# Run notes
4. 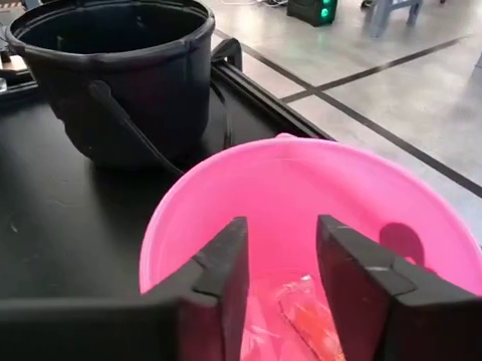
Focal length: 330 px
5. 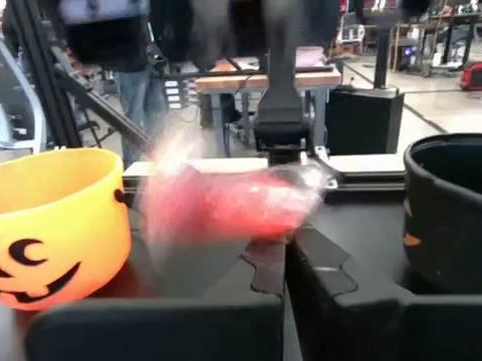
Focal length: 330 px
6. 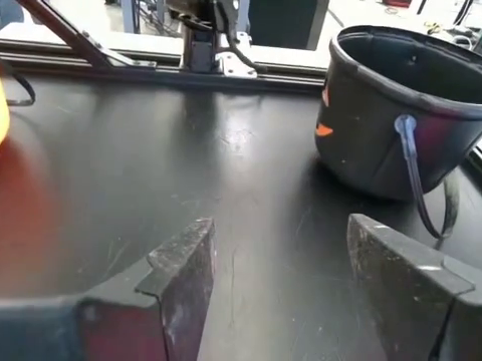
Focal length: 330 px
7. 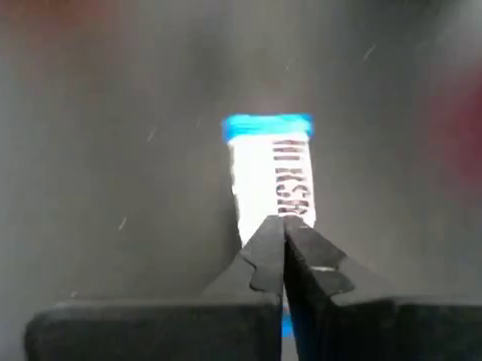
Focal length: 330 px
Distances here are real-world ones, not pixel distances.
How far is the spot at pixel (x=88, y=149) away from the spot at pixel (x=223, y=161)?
Approximately 8.7cm.
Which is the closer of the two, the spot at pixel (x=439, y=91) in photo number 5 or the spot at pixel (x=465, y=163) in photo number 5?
It looks like the spot at pixel (x=465, y=163) in photo number 5 is nearer.
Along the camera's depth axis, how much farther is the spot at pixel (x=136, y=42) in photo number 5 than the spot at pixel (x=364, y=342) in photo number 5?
Something like 12.2cm.
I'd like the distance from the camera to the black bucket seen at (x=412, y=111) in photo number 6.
I'd say 25.4cm.
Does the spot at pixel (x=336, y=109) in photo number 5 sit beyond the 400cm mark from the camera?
no
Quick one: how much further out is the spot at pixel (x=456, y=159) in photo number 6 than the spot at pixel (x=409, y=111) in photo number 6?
It's 4.1cm deeper.
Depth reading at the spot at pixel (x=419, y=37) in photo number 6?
36.5cm.
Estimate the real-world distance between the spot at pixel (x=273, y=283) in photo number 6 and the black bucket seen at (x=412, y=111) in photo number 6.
They're about 17.7cm apart.
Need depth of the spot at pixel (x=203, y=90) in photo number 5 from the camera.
The depth is 176.6cm.
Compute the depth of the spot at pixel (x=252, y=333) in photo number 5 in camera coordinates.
I'd say 3.5cm.
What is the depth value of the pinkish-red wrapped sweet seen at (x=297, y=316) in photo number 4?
Maybe 22.0cm.
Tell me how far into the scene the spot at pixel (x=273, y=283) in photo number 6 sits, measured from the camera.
26.6cm, roughly.
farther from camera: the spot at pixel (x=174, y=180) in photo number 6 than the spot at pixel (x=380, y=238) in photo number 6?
yes
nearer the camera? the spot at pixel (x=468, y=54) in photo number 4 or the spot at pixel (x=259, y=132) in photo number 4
Closer: the spot at pixel (x=259, y=132) in photo number 4
